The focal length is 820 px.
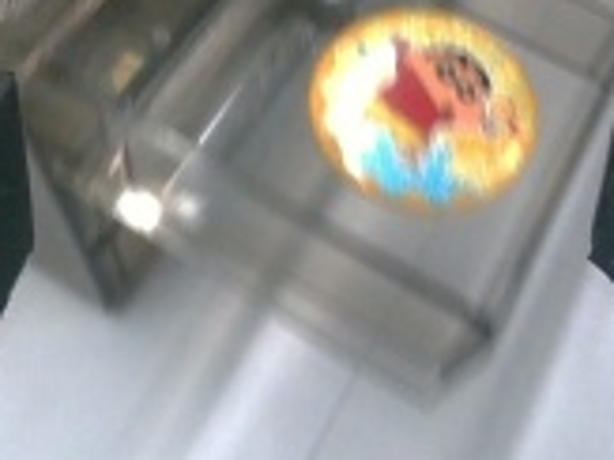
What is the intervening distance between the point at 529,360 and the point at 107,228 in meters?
0.11

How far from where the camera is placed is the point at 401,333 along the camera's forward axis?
0.13 metres

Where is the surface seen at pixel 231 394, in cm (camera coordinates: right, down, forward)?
(-1.9, 4.1, 20.8)

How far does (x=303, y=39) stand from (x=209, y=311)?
84 millimetres

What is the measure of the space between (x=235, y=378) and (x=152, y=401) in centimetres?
2.2

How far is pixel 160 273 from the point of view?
0.719 feet

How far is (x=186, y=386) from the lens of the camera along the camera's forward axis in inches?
8.18

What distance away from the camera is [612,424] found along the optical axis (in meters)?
0.21

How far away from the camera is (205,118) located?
8.32 inches

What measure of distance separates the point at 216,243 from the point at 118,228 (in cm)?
5.6

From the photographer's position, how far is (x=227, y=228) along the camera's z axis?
0.14 m

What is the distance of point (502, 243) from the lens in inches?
9.04

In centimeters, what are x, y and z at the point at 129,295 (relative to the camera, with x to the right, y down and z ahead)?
(-4.7, 1.7, 21.6)

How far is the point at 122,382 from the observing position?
20.7cm
